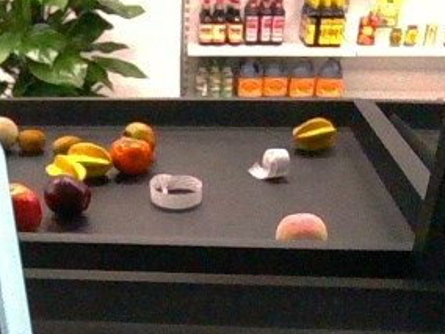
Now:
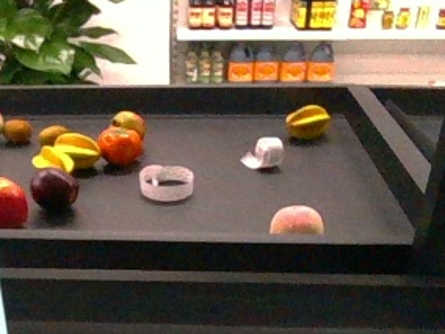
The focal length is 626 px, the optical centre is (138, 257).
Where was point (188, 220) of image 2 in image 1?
[197, 226]
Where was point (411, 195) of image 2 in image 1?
[412, 203]
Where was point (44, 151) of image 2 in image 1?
[58, 159]
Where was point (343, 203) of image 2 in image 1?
[348, 212]
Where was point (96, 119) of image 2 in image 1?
[108, 130]
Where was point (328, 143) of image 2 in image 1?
[333, 154]
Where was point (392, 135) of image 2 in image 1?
[396, 147]
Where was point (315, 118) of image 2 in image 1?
[321, 130]
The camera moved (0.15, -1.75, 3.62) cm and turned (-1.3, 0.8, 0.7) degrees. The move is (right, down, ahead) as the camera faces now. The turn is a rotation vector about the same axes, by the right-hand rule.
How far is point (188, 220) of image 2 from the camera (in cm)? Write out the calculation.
In image 1: (197, 226)
Lens distortion: small
Without the rotation = (197, 226) rotated by (1.3, -0.8, -0.7) degrees = (188, 211)
Shift in y = 211 - 220 = -9 px, too small to triangulate
Depth ≈ 108.6 cm
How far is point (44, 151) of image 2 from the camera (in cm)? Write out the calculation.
In image 1: (58, 159)
Lens distortion: small
Without the rotation = (58, 159) rotated by (1.3, -0.8, -0.7) degrees = (47, 145)
Shift in y = 145 - 151 = -6 px, too small to triangulate
Depth ≈ 124.7 cm
